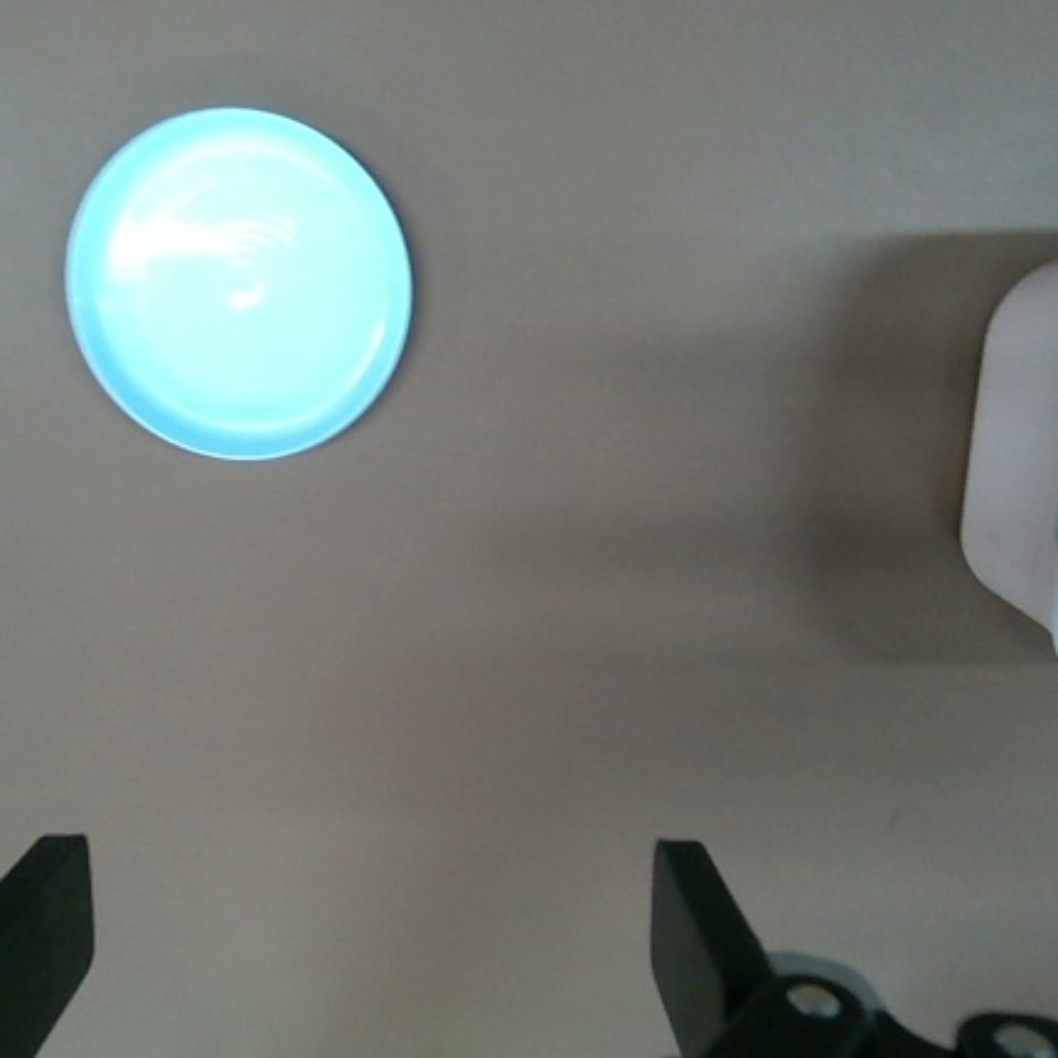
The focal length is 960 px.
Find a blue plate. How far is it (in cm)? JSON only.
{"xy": [239, 274], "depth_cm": 52.4}
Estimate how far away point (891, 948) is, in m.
0.643
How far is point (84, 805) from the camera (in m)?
0.611
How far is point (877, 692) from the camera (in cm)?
59.6
